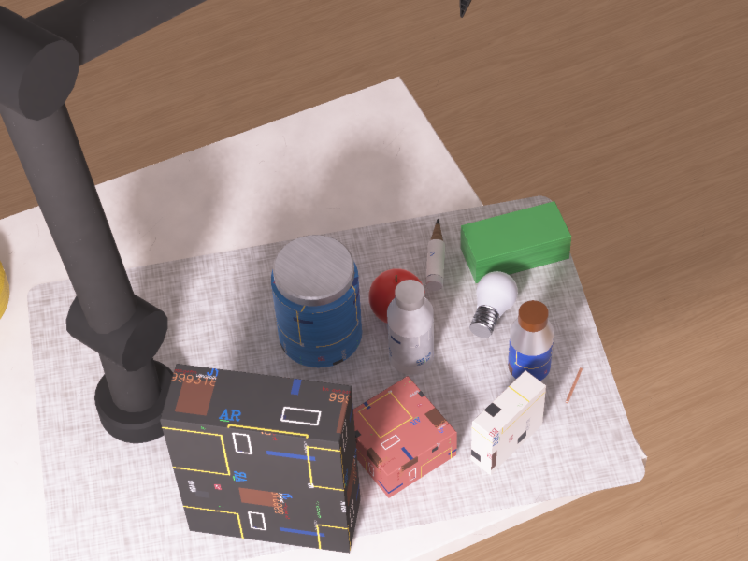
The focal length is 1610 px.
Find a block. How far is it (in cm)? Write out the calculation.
Location: (515, 241)
Opposite edges: (464, 255), (566, 228)
Span in pixels = √((566 − 464)² + (255 − 228)²) = 106 px
Real span ≈ 11.5 cm
Depth = focal length × real span / span in pixels = 1610 × 11.5 / 106 = 174.7 cm
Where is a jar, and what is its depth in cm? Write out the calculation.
Location: (317, 301)
Opposite edges: (311, 234), (320, 367)
Span in pixels = √((320 − 311)² + (367 − 234)²) = 133 px
Real span ≈ 14.5 cm
Depth = focal length × real span / span in pixels = 1610 × 14.5 / 133 = 175.5 cm
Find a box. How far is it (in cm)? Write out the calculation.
Location: (508, 423)
Opposite edges: (471, 458), (545, 385)
Span in pixels = √((545 − 471)² + (458 − 385)²) = 104 px
Real span ≈ 10.7 cm
Depth = focal length × real span / span in pixels = 1610 × 10.7 / 104 = 165.6 cm
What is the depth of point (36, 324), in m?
1.756
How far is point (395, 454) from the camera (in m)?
1.590
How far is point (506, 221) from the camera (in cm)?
176.7
